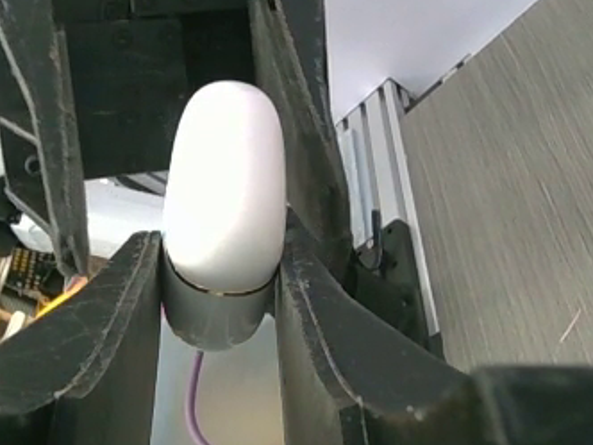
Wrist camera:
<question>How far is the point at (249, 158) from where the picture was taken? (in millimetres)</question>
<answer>127 mm.</answer>
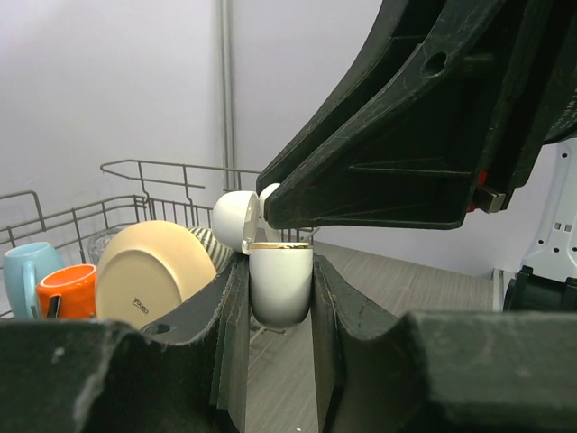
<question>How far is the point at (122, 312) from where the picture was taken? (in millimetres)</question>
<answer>396 mm.</answer>
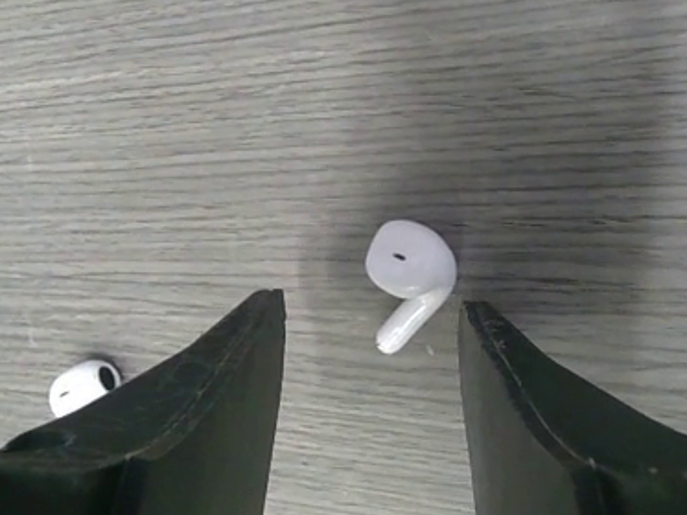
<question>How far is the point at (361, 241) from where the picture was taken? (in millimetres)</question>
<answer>155 mm.</answer>
